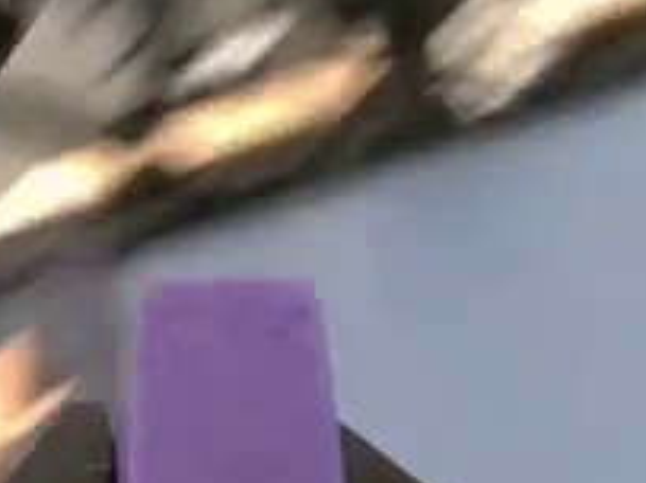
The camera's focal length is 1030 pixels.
How far does the purple block located at column 230, row 452 sit from the spot at column 402, row 166? Give it in centimeters.
61.3cm
How far away does the purple block located at column 230, row 452 sit from the point where this was shot? Give it in centimeters.
7.1cm
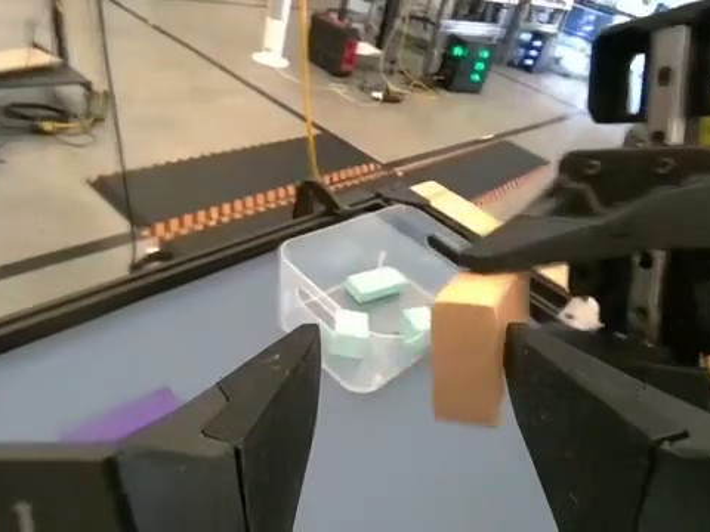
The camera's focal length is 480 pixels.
How far does the spot at column 367, row 178 sit from the salmon block located at column 481, row 350? Give it in centimeters.
261.2cm
How far away does the salmon block located at column 481, row 350 sit from the point where this was shot? Give it in centimeters.
10.9cm
